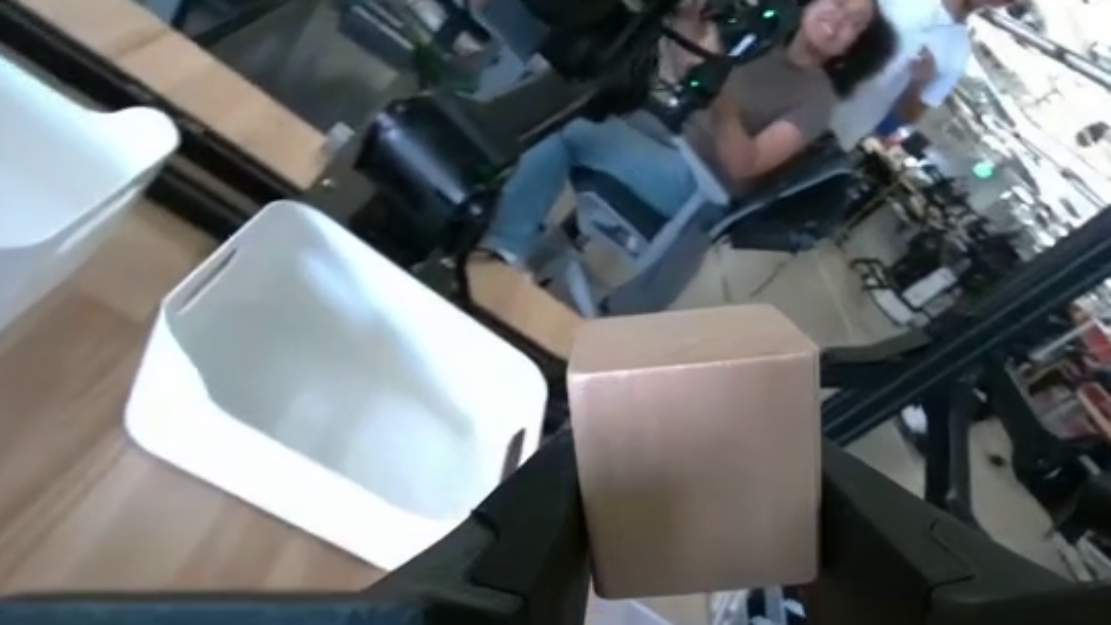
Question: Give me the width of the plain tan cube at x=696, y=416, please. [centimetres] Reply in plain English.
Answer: The span of the plain tan cube at x=696, y=416 from edge to edge is 3.1cm.

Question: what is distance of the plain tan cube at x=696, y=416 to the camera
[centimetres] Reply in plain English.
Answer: The camera sees the plain tan cube at x=696, y=416 at a depth of 8.4cm.

